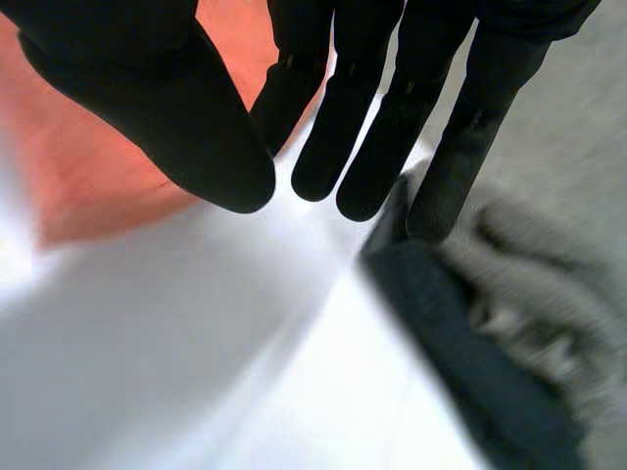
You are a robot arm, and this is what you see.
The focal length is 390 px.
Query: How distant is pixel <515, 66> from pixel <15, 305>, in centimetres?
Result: About 19.5 cm, straight-line.
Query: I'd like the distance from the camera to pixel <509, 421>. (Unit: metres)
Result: Roughly 0.267 m from the viewpoint.
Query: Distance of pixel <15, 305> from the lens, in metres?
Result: Close to 0.154 m.
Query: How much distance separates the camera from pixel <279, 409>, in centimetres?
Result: Around 20.6 cm.
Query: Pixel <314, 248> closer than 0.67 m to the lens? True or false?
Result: true
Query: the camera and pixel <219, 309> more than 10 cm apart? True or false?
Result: true
